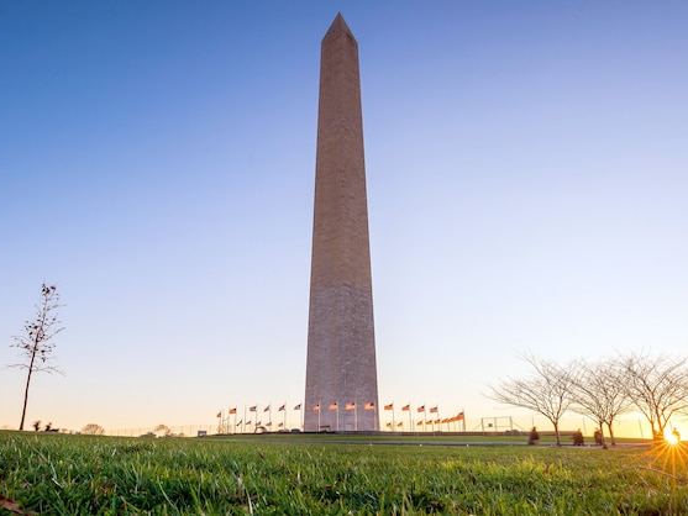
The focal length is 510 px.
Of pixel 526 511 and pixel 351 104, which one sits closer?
pixel 526 511

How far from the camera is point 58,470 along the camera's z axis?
3810 mm

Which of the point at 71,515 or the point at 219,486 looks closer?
the point at 71,515

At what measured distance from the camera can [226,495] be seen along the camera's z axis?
3.22m

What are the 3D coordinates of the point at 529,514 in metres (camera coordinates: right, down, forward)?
(1.09, 1.51, 3.01)

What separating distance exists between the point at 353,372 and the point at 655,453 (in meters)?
28.4

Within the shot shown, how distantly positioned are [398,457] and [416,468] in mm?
2569

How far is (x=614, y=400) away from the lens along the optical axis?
3367cm

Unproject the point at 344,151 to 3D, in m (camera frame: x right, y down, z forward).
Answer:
(-0.01, -9.81, 46.47)

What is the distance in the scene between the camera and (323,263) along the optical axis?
146 feet

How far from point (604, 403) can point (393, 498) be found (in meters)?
34.7

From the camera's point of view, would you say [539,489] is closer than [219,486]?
No

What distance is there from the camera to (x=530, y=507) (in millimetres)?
3294

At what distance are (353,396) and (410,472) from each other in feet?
123

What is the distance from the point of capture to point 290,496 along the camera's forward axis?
3253 mm

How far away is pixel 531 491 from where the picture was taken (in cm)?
423

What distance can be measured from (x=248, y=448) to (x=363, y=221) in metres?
38.7

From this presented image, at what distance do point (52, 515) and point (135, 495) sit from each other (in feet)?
1.77

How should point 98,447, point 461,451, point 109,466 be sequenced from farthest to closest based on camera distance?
point 461,451
point 98,447
point 109,466

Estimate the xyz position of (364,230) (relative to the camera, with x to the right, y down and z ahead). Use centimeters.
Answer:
(190, -254, 4613)

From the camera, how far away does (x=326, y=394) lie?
41.9 metres

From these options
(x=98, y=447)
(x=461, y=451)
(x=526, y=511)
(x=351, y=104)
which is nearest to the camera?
(x=526, y=511)

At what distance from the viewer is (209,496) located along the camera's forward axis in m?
3.23
